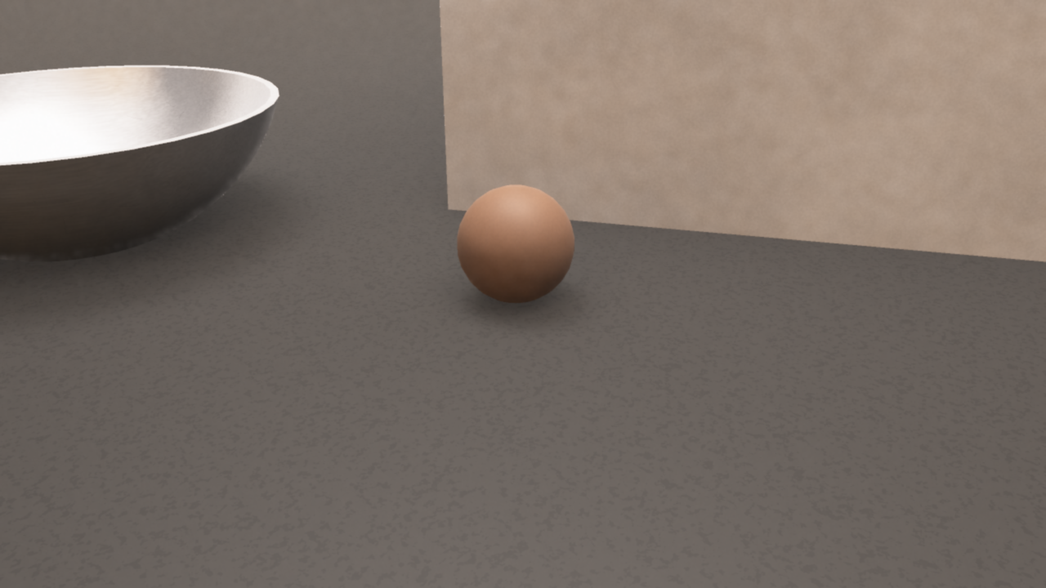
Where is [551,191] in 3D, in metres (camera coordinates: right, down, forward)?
(0.011, -0.040, 0.335)

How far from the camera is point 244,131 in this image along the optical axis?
0.296 metres

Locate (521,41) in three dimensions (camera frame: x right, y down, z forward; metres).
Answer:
(0.000, -0.093, 0.313)

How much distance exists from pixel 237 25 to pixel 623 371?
0.731 meters

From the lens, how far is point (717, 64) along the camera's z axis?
0.300 meters

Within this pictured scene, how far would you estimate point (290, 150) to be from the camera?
43.0 centimetres

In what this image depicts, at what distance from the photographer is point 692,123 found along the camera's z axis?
1.018 feet

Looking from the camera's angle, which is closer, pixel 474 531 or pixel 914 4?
pixel 474 531

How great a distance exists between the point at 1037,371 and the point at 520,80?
0.638ft

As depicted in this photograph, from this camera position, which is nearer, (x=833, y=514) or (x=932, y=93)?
(x=833, y=514)

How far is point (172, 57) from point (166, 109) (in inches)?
13.06

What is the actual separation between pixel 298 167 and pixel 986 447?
1.019 feet

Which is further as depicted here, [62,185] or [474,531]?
[62,185]

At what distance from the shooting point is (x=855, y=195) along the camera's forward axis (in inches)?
12.06

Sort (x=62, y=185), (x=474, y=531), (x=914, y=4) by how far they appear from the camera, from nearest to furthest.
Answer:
(x=474, y=531), (x=62, y=185), (x=914, y=4)

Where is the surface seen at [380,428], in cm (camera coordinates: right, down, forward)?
(-3.5, 3.3, 20.7)

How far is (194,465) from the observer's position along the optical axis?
19.4 cm

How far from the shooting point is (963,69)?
281 millimetres

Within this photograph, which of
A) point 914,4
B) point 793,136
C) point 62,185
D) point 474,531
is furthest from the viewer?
point 793,136

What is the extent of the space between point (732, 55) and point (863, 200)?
7.1cm

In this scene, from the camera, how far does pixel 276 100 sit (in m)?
0.322

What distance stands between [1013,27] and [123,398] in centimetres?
28.7

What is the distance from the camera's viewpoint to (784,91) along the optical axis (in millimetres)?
298
